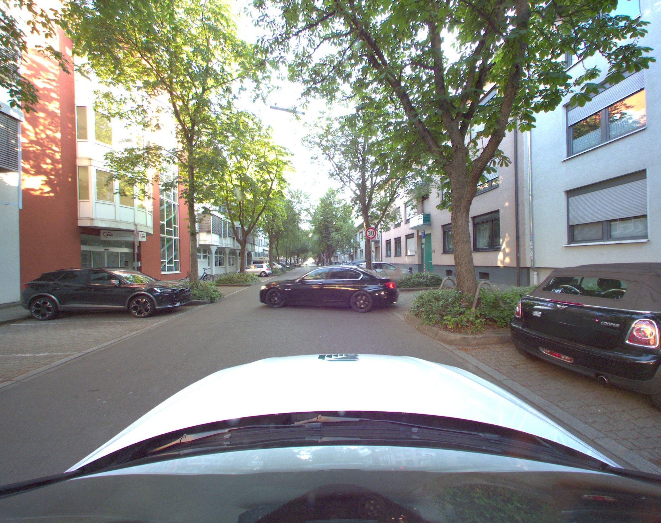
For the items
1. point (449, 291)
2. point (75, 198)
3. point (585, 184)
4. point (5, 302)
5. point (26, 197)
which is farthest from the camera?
point (75, 198)

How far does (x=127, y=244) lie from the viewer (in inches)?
631

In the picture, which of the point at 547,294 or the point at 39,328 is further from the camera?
the point at 39,328

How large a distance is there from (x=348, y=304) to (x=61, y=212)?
13435 millimetres

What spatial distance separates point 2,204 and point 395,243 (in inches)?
1008

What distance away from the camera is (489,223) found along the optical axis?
13361mm

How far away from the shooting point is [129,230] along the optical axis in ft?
44.0

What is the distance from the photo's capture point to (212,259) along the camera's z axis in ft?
89.3

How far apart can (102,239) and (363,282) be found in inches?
561

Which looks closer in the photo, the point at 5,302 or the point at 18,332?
the point at 18,332

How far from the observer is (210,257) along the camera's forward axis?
27.2m

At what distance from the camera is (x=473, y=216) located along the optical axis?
1382 centimetres

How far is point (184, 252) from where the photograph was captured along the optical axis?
2159cm

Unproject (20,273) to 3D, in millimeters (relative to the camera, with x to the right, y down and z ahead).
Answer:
(-11652, 491, 9141)

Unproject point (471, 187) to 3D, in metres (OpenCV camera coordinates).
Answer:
(2.66, -1.40, 4.84)

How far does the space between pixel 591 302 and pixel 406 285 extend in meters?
9.66

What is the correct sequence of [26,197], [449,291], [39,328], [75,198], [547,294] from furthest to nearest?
[75,198] > [26,197] > [39,328] > [449,291] > [547,294]

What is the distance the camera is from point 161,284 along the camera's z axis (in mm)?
8023

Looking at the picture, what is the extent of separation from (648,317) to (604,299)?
1.20 ft

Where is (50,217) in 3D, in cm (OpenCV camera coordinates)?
(-1213, -178, 1055)

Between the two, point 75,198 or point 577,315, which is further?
point 75,198

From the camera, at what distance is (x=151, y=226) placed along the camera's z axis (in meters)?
15.3

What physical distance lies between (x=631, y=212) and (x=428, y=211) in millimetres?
13255
